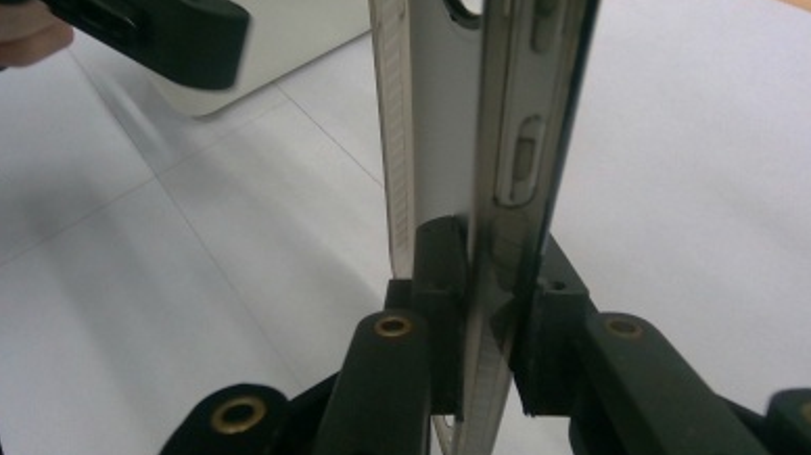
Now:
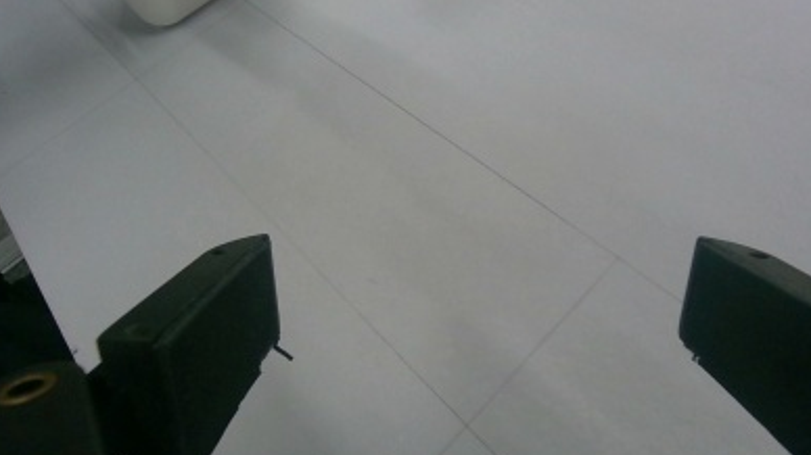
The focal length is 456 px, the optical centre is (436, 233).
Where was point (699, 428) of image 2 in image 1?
out of view
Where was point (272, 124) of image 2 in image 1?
[314, 261]
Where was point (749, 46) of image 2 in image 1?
out of view
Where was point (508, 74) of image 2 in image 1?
[590, 238]
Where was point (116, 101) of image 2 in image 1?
[129, 200]
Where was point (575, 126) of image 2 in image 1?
[670, 319]
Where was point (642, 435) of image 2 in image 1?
out of view
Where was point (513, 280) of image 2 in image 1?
out of view
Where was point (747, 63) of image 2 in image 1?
out of view
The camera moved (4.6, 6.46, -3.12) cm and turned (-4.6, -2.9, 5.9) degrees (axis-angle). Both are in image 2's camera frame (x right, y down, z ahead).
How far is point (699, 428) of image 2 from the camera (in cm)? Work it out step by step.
In image 1: out of view, so can't triangulate
Depth ≈ 16.0 cm
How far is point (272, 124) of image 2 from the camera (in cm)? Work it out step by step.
In image 1: (314, 261)
Lens distortion: small
Without the rotation = (314, 261) rotated by (4.6, 2.9, -5.9) degrees = (340, 235)
Shift in y = 235 - 124 = 111 px
Pixels from centre = 235 - 233 = 2 px
Depth = (focal length × move down - pixels from centre × move ahead) / shift = (456 × 6.46 - 2 × (-3.12)) / 111 = (2945.76 - (-6.24)) / 111 = 2952 / 111 = 26.6 cm
